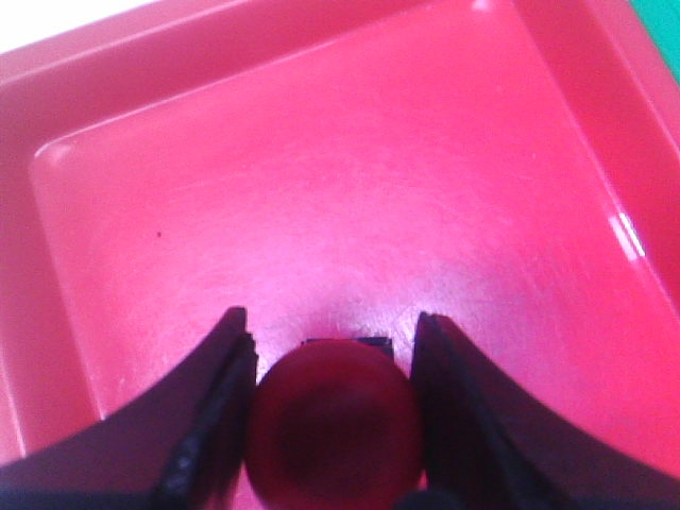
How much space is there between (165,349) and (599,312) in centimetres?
16.6

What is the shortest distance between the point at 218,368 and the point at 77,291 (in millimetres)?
140

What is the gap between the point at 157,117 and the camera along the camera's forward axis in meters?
0.224

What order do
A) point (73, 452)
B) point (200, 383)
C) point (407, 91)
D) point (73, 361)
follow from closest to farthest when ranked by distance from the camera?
point (73, 452)
point (200, 383)
point (73, 361)
point (407, 91)

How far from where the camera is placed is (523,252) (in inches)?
8.15

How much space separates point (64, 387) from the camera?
0.620 feet

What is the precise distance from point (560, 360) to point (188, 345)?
0.460 ft

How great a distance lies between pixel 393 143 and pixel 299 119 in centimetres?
4.2

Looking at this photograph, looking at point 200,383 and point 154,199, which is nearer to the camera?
point 200,383

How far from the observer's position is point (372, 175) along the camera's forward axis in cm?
21.6

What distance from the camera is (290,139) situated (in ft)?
0.723

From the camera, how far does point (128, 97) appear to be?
22.0 centimetres

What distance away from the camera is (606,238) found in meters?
0.208

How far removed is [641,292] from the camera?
0.202m

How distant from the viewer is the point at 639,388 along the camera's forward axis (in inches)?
7.62

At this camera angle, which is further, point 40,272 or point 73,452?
point 40,272

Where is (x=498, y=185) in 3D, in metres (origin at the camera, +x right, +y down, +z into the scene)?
(0.065, -0.019, 0.214)

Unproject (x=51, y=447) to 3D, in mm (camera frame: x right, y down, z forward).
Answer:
(-37, 28, 67)

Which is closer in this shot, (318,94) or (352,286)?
(352,286)

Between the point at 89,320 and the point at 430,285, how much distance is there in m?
0.132

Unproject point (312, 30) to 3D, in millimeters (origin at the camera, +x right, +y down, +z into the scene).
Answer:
(-12, -86, 225)

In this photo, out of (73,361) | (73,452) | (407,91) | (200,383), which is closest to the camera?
(73,452)

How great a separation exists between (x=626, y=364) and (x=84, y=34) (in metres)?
0.239
